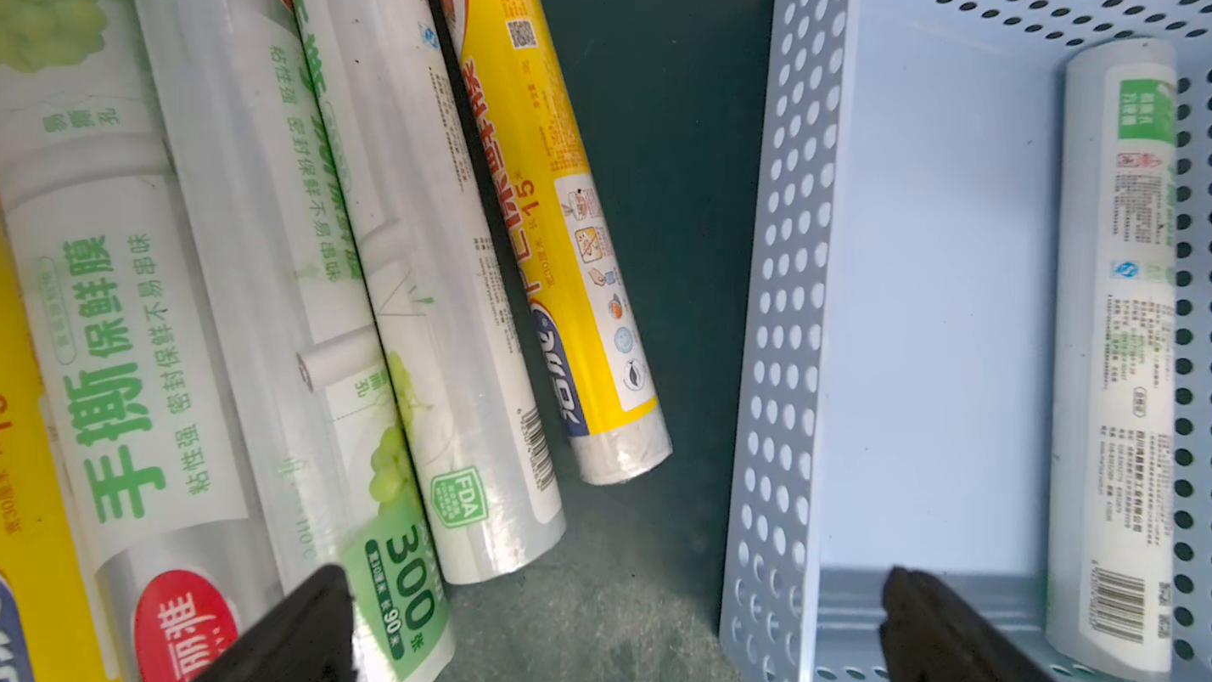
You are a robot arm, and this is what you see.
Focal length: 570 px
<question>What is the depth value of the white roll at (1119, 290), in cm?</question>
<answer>28.4</answer>
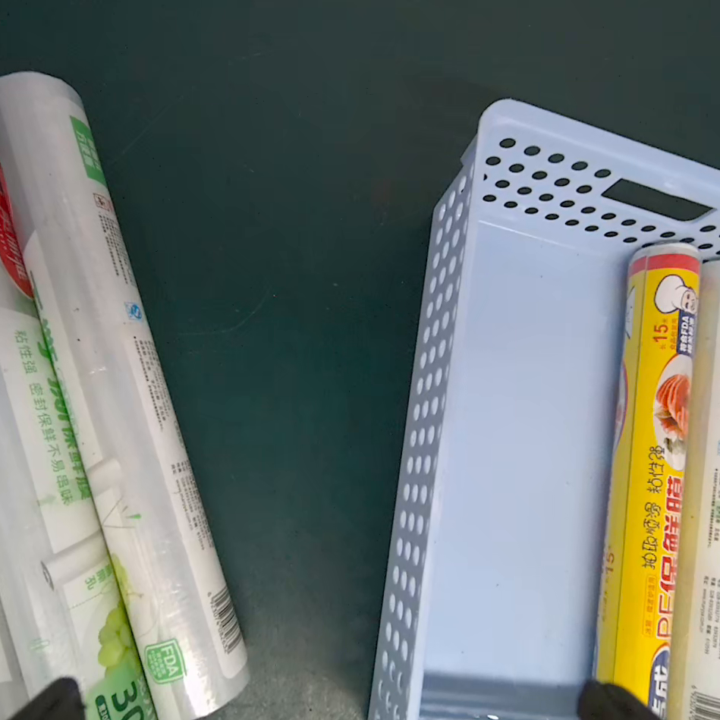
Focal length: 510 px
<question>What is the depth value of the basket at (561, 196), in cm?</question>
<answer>30.6</answer>
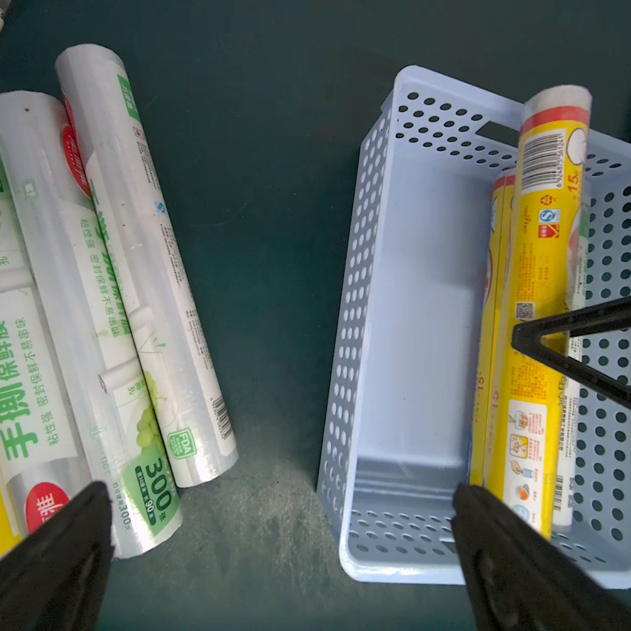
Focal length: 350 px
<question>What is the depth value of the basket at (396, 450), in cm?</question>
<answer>32.2</answer>
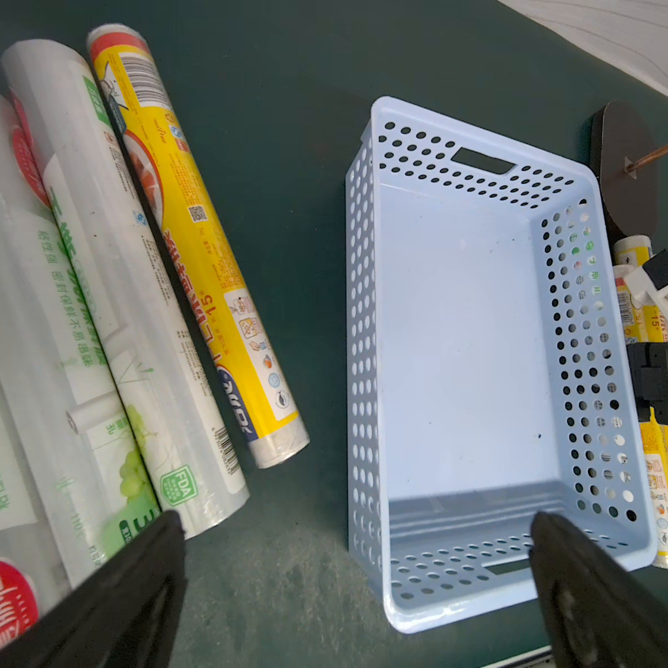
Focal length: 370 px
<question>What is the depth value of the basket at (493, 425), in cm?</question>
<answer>36.2</answer>
